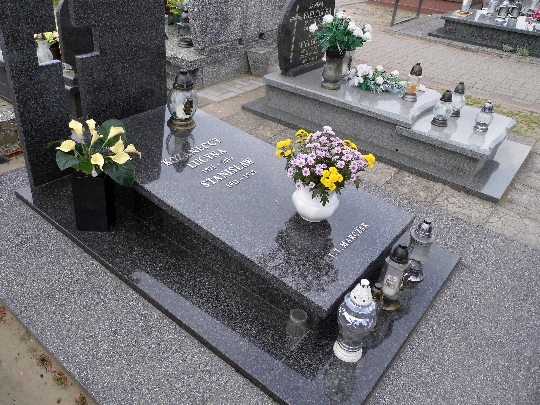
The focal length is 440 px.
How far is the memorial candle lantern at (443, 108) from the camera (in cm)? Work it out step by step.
Opposite edges: (447, 89), (440, 126)
Actual size ≈ 25.6 cm
Size in the image = √((447 - 440)² + (126 - 89)²) = 38 px
Distance from the camera = focal length · actual size / size in the image = 440 · 25.6 / 38 = 296.4 cm
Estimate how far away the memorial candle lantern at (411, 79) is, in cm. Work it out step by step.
Opposite edges: (417, 62), (408, 101)
Actual size ≈ 29.1 cm
Size in the image = √((417 - 408)² + (101 - 62)²) = 40 px
Distance from the camera = focal length · actual size / size in the image = 440 · 29.1 / 40 = 320.1 cm
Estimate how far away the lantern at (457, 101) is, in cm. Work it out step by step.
Opposite edges: (459, 82), (458, 116)
Actual size ≈ 24.5 cm
Size in the image = √((459 - 458)² + (116 - 82)²) = 34 px
Distance from the camera = focal length · actual size / size in the image = 440 · 24.5 / 34 = 317.1 cm
